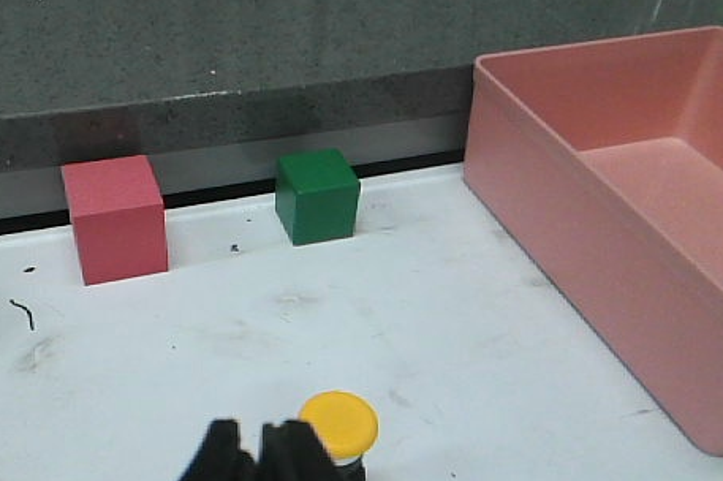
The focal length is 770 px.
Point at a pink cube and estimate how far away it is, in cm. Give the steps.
Location: (117, 219)
Edge pixels: (107, 158), (129, 278)
Apparent size = sqrt((129 - 107)^2 + (278 - 158)^2) = 122 px
True size: about 8.5 cm
Depth = focal length * true size / apparent size = 770 * 8.5 / 122 = 53.6 cm
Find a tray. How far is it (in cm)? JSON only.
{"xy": [647, 225], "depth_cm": 44.2}
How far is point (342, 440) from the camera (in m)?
0.357
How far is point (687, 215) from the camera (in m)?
0.611
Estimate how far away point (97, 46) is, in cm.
59.3
